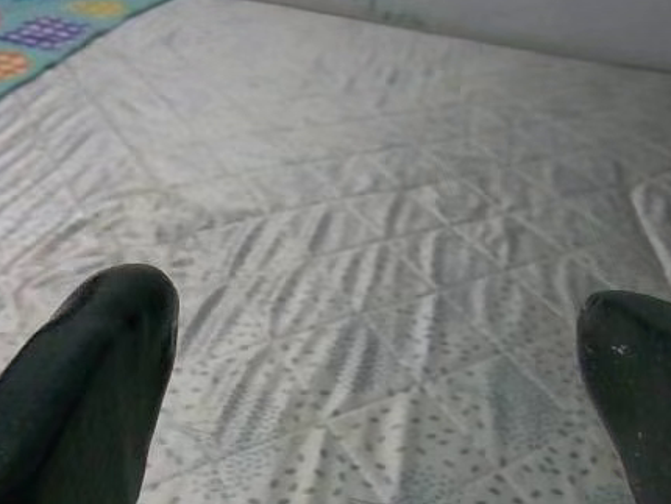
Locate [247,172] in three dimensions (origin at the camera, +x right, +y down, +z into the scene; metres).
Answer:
(-0.112, -0.101, 0.816)

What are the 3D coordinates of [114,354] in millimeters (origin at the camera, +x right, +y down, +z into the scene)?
(-26, 12, 75)

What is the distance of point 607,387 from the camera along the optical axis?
0.092 m

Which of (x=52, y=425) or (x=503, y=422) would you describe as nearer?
(x=52, y=425)

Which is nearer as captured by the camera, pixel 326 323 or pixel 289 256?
pixel 326 323

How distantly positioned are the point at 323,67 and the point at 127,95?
0.345 meters

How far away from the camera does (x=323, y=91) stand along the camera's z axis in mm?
1042

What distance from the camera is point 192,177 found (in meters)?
0.794

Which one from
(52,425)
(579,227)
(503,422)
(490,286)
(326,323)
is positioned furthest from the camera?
(579,227)

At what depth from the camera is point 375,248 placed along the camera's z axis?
70.6 centimetres

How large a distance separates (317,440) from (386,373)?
0.314 ft

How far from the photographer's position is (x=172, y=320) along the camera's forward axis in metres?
0.100

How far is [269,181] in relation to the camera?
0.799 meters

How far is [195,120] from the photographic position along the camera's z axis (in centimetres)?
91.8

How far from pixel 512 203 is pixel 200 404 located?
492mm

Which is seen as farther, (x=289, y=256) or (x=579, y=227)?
(x=579, y=227)

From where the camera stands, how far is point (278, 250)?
68.6cm

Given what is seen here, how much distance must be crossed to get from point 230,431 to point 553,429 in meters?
0.267

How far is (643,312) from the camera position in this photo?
0.086m

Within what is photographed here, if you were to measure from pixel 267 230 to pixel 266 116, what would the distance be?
0.295 m

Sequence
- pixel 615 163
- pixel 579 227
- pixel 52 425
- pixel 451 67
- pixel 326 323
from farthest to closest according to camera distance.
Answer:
pixel 451 67, pixel 615 163, pixel 579 227, pixel 326 323, pixel 52 425

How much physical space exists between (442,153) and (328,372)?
46.1 centimetres

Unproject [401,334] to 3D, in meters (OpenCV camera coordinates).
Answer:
(0.063, 0.078, 0.600)
